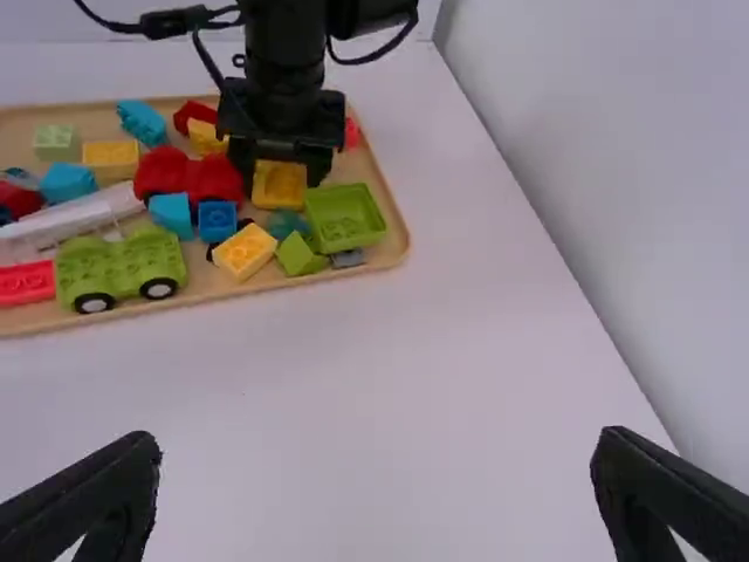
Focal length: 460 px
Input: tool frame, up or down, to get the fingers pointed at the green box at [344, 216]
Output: Move the gripper down.
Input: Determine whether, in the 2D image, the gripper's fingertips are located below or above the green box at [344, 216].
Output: In the 2D image, the gripper's fingertips are below the green box at [344, 216].
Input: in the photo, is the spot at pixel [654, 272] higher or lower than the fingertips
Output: The spot at pixel [654, 272] is higher in the photo.
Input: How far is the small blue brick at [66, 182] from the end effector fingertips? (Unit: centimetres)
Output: My estimate: 42.5 centimetres.
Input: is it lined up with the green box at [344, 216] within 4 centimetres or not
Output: Nope.
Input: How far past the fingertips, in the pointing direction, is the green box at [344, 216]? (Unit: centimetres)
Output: About 34.8 centimetres along the axis.
